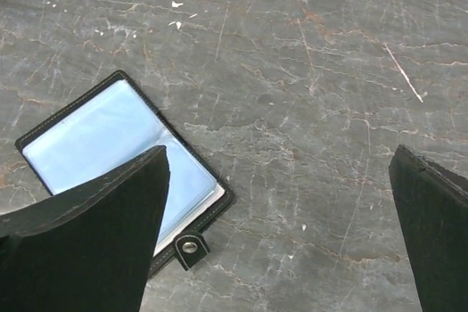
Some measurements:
Where does the card holder located at (110, 125) sit laterally compared with the fingertips? No need to be exact.

I'd say 142 millimeters to the left.

how far till the fingertips are even with the card holder located at (110, 125)
No need to be exact.

About 110 millimeters, forward only.

